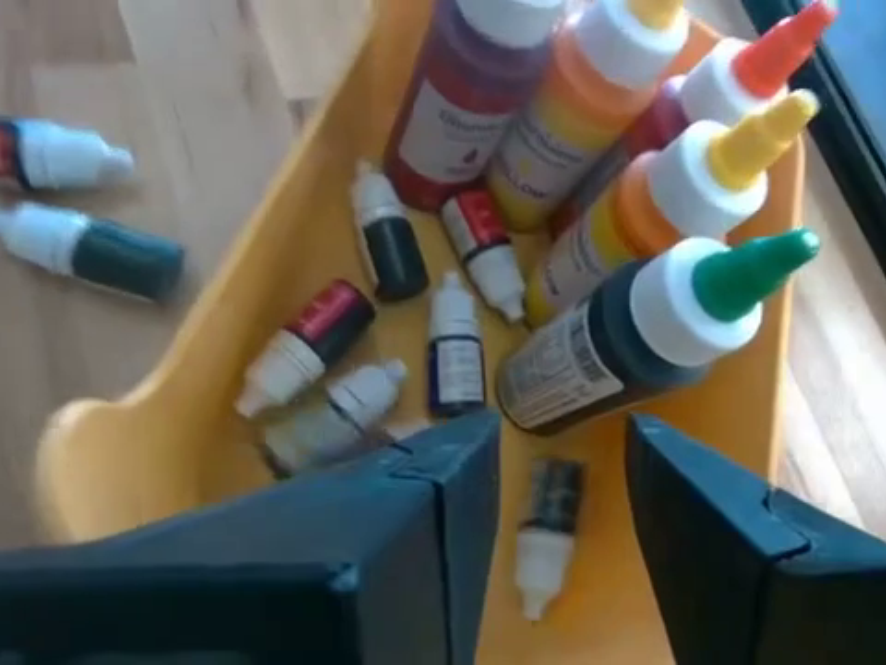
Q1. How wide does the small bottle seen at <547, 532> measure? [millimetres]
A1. 18

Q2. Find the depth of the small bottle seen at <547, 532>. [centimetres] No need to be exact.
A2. 18

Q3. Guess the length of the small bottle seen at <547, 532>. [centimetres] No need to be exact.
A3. 5

